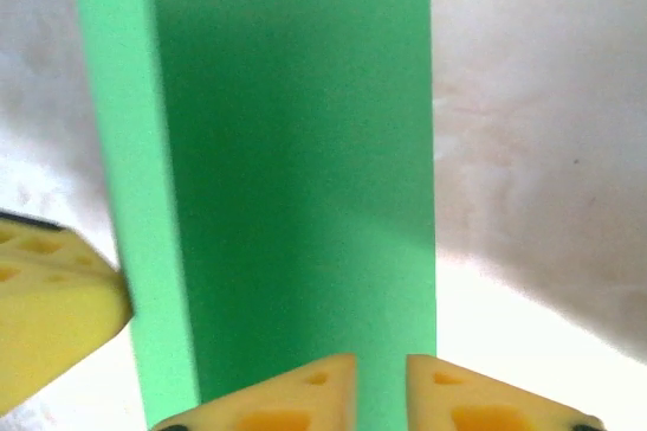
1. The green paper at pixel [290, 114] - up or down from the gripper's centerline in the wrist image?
The answer is up.
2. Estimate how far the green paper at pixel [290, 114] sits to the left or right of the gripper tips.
That's 2.6 centimeters left.
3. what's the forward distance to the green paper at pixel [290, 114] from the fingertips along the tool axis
Around 6.2 centimeters to go.
